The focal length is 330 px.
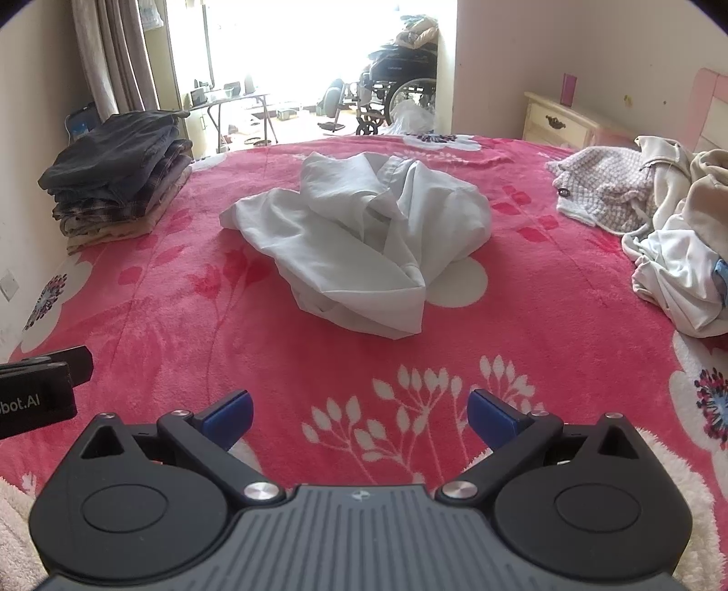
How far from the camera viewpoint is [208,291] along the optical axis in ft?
1.24

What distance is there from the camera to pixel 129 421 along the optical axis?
0.25 m

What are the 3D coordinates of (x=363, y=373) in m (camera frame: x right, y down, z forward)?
(0.000, 0.053, 0.291)

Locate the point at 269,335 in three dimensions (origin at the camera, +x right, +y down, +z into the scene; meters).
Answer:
(-0.091, 0.023, 0.324)

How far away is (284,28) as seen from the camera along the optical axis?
2167mm

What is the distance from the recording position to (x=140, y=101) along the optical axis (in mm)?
1098

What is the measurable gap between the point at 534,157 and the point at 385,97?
151.6 centimetres

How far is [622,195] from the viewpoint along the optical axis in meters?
0.47

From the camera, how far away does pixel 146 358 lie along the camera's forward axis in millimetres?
304

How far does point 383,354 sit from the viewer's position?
11.95 inches

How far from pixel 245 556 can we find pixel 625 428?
0.319ft

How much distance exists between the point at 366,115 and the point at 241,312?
7.027 ft

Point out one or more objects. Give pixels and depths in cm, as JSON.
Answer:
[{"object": "pink floral blanket", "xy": [159, 318], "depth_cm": 34.6}]

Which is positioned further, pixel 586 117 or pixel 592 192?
pixel 586 117

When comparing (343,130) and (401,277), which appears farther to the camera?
(343,130)

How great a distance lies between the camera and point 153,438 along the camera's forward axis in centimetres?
7.5

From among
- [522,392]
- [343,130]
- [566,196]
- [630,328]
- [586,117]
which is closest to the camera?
[522,392]

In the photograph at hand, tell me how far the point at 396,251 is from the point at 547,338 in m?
0.18
